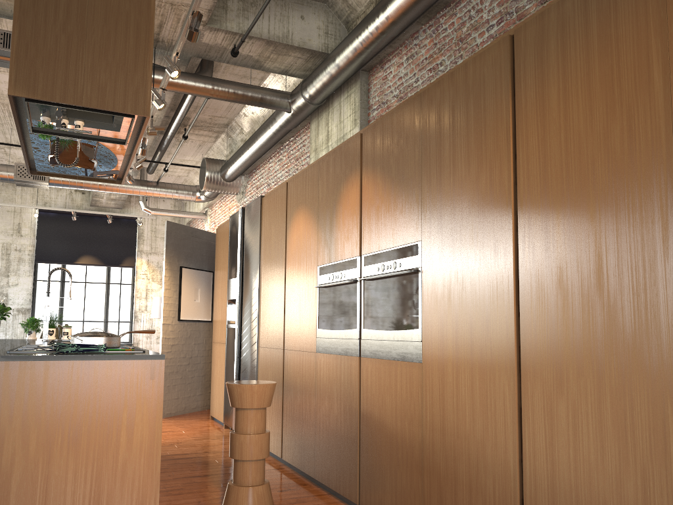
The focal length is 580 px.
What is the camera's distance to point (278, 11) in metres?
6.68

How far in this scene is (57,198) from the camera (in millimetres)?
15433

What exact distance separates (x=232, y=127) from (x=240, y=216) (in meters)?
3.83

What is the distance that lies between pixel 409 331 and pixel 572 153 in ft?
5.39

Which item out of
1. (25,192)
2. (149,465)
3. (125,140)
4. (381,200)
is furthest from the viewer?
(25,192)

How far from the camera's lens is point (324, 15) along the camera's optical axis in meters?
6.93

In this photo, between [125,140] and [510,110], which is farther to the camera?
[125,140]

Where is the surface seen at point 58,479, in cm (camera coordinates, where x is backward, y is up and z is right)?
(-271, -97, -129)

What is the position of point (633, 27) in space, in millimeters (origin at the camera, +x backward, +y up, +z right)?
(-2433, 1019, 1239)

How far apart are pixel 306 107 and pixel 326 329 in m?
3.38

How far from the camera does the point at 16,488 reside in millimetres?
2635

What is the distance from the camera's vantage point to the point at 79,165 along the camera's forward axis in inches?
161

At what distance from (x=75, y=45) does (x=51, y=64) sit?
164 mm

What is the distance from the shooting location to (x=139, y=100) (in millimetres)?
3077

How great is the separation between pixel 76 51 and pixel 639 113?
8.76 feet

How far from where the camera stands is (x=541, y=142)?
2882 mm

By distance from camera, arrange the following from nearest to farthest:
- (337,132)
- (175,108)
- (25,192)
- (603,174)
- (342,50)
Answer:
(603,174)
(342,50)
(337,132)
(175,108)
(25,192)

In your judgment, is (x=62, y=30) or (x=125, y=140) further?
(x=125, y=140)

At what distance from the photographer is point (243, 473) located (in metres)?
4.54

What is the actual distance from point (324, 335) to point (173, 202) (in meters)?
12.6

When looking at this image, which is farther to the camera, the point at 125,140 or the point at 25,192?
the point at 25,192

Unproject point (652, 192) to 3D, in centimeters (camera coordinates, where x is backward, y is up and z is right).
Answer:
(-231, 31, 125)

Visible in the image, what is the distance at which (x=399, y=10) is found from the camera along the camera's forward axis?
518cm
